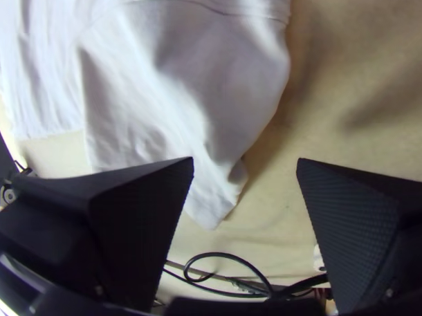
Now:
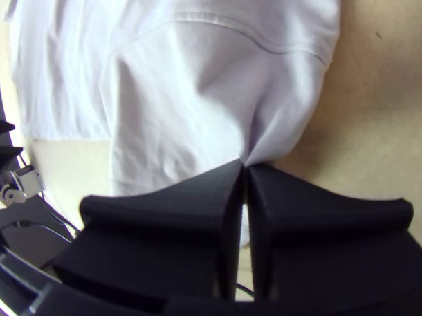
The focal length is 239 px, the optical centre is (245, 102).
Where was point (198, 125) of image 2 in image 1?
[162, 98]
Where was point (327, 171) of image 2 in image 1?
[300, 132]
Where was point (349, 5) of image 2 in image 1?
out of view
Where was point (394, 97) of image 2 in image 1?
[363, 47]
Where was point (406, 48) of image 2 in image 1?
out of view
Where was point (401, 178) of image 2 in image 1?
[382, 134]
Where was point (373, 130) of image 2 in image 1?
[344, 84]
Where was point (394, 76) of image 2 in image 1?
[361, 23]
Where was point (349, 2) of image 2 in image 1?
out of view
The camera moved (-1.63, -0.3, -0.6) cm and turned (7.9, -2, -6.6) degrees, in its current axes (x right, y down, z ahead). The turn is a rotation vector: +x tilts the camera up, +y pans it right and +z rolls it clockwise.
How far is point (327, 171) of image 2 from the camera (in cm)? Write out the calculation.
Match in image 1: (300, 132)
Lens distortion: too large to triangulate
Depth ≈ 13.0 cm
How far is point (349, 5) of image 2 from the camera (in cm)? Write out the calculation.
Match in image 1: out of view, so can't triangulate
Depth ≈ 10.4 cm
